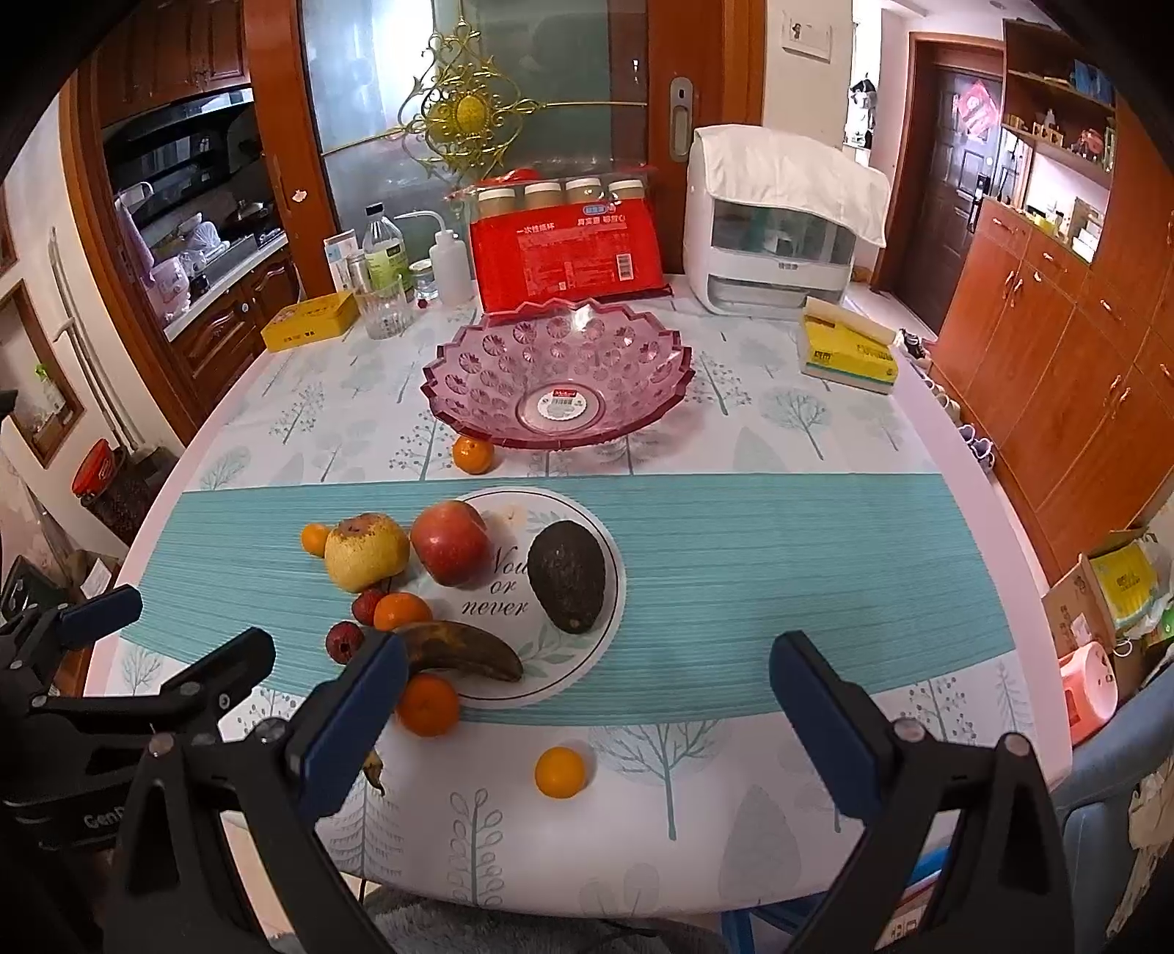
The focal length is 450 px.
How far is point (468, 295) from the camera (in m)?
0.688
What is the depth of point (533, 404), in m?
0.495
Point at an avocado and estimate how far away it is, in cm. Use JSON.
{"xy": [564, 564], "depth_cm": 30.8}
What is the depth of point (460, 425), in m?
0.376
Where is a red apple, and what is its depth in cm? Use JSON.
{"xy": [450, 538], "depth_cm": 31.9}
